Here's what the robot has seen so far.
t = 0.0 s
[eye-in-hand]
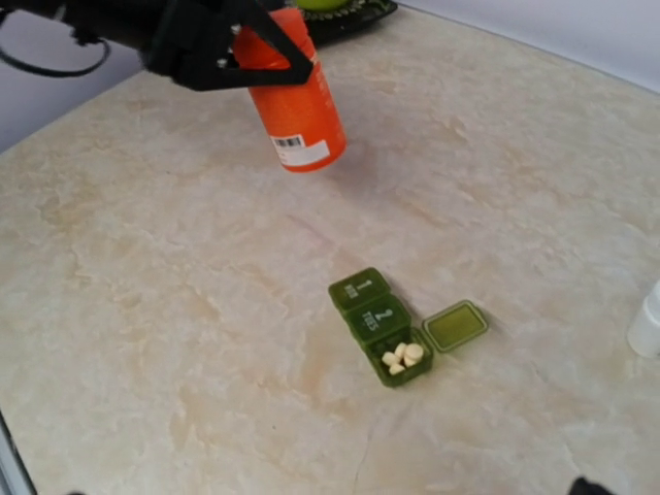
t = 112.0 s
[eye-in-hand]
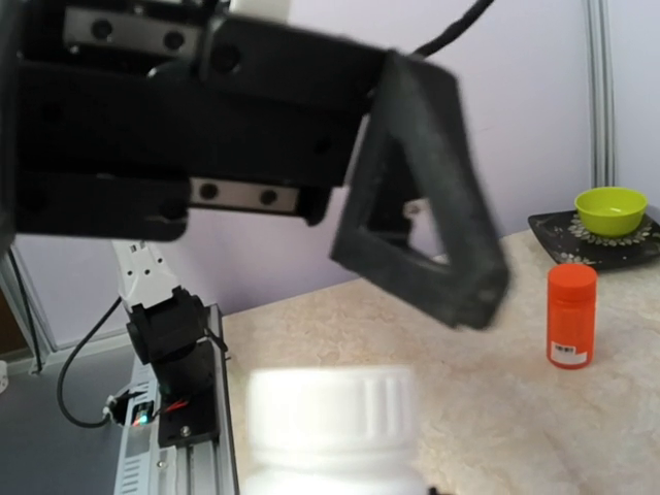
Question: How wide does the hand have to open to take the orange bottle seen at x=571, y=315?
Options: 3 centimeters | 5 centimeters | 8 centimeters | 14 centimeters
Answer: 5 centimeters

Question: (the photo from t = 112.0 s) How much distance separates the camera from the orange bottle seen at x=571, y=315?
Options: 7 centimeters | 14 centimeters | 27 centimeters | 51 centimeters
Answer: 51 centimeters

